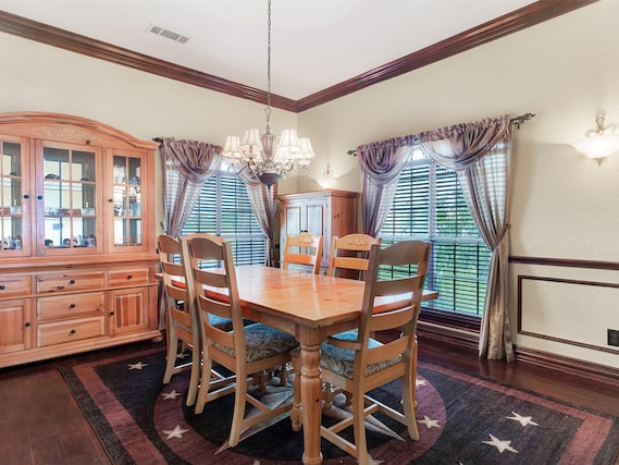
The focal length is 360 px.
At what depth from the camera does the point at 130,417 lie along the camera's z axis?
6.98 ft

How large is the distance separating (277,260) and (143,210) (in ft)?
6.58

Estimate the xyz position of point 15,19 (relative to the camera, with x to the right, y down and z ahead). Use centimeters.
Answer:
(-253, -184, 304)

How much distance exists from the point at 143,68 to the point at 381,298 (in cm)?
359

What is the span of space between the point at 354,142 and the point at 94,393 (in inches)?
144

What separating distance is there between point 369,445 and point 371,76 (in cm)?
375

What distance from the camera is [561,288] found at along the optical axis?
117 inches

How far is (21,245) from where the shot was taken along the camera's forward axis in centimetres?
289

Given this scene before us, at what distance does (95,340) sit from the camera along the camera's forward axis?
3.13m

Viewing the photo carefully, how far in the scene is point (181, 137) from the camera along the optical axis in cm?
417

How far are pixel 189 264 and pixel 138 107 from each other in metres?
2.61

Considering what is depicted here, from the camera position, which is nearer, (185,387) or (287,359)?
(287,359)

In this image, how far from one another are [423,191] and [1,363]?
403cm

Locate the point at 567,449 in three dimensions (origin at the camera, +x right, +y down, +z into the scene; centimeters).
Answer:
(133, 112, 189)

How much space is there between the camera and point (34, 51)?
3.22 m

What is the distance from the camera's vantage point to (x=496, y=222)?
10.6ft

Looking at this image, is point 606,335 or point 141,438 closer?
point 141,438

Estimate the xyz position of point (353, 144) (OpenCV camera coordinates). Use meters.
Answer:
(0.54, -1.10, 4.52)

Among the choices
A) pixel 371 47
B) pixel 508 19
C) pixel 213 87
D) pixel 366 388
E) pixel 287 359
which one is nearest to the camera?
pixel 366 388

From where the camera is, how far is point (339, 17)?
311 cm

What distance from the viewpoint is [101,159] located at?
3.28m

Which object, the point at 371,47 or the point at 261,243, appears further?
the point at 261,243

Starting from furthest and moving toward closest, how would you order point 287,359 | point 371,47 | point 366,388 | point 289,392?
point 371,47, point 289,392, point 287,359, point 366,388
